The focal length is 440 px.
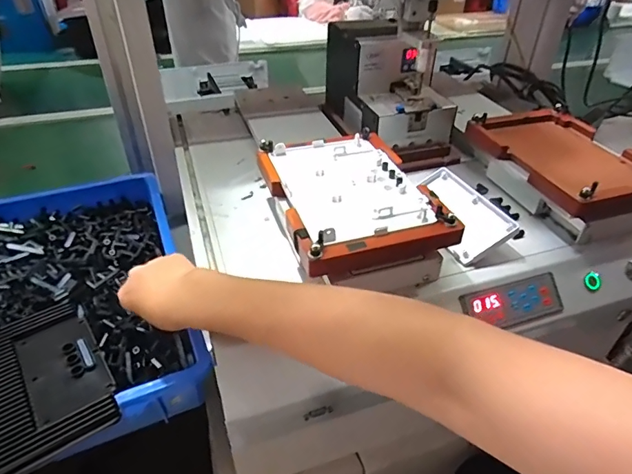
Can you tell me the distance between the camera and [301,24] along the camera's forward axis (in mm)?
1722

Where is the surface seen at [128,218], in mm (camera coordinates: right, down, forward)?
(-286, -29, 691)

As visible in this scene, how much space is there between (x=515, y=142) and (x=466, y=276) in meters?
0.219

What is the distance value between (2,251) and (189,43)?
0.861 metres

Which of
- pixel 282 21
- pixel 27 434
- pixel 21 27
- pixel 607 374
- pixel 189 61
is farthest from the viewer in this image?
pixel 282 21

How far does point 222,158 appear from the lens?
646 millimetres

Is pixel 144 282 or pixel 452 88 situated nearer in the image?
pixel 144 282

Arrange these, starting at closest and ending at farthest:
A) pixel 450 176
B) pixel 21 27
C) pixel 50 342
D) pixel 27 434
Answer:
pixel 27 434, pixel 50 342, pixel 450 176, pixel 21 27

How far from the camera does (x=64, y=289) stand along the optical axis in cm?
55.6

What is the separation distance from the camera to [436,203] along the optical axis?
1.506 feet

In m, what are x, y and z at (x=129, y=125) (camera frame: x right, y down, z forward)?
(-0.306, -0.184, 0.743)

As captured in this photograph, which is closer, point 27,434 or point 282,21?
point 27,434

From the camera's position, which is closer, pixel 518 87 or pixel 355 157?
pixel 355 157

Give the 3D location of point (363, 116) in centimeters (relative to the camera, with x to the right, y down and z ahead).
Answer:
(6.8, -17.0, 62.6)

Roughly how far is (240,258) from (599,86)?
1.270 meters

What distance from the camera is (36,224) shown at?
26.09 inches

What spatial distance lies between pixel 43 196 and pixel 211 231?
0.348m

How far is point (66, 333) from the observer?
0.486 m

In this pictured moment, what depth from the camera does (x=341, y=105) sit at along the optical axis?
0.701 meters

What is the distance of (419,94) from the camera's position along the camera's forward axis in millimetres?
616

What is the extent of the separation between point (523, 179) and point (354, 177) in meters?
0.224

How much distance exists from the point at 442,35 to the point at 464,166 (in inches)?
51.50

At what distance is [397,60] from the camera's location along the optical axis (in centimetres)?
62.3
